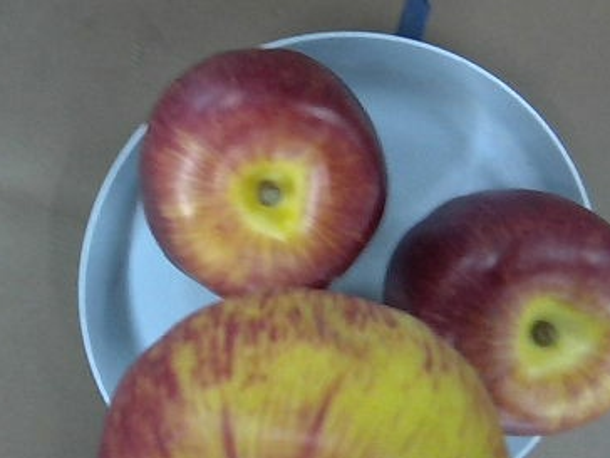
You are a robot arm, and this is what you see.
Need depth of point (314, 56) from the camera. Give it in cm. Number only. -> 26.5
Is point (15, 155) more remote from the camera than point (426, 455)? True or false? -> True
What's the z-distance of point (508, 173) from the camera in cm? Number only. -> 28.8
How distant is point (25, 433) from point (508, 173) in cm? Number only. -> 20.9
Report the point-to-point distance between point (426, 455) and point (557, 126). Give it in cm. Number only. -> 20.7
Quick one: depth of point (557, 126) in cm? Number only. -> 29.3
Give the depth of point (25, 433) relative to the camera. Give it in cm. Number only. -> 29.9
